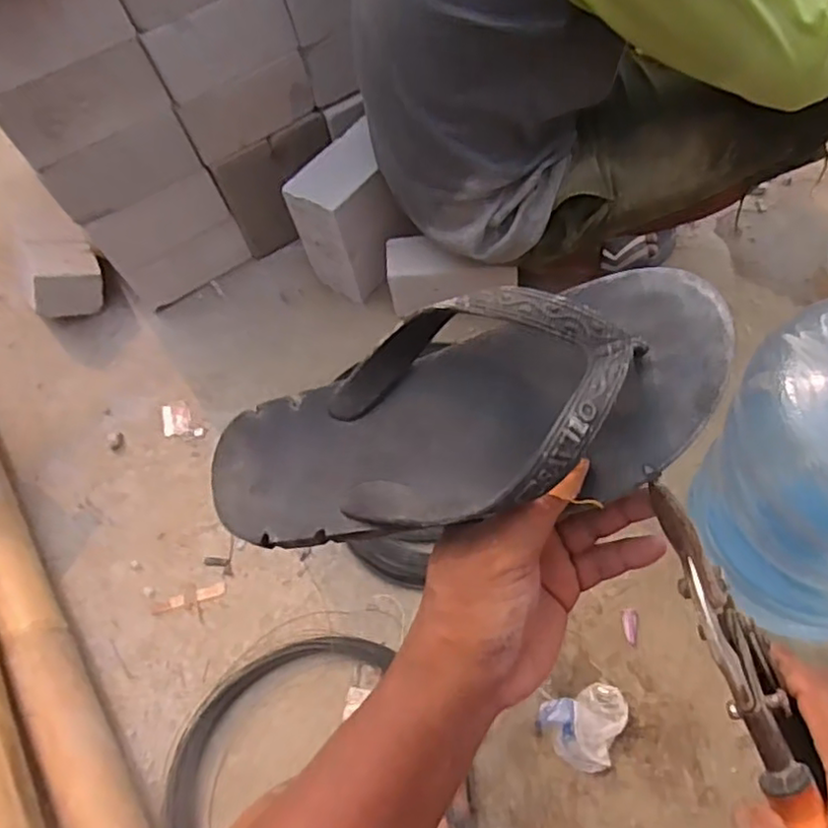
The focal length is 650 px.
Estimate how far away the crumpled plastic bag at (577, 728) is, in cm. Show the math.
Endpoints: (536, 722), (628, 722)
True span ≈ 10.6 cm
Apparent span = 628 - 536 = 92 px
Depth = focal length * true span / apparent span = 650 * 10.6 / 92 = 74.9 cm
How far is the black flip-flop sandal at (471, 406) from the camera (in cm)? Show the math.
Endpoints: (213, 452), (729, 370)
True span ≈ 23.1 cm
Apparent span = sqrt((729 - 213)^2 + (452 - 370)^2) = 522 px
Depth = focal length * true span / apparent span = 650 * 23.1 / 522 = 28.8 cm
